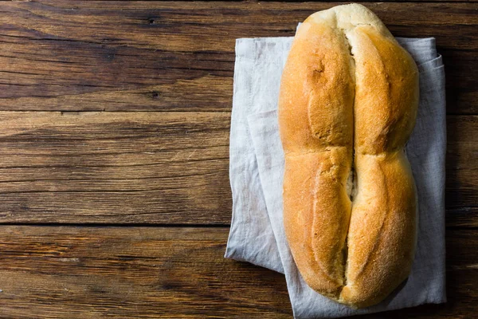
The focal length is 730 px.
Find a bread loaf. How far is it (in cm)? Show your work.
Pixel: (348, 155)
Edge pixels: (343, 6), (355, 305)
Span in pixels = √((355 − 343)² + (305 − 6)²) = 299 px
Physical span ≈ 22.3 cm
Distance = focal length × physical span / span in pixels = 730 × 22.3 / 299 = 54.4 cm
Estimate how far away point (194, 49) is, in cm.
63.1
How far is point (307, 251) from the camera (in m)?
0.547
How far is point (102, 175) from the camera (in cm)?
62.2
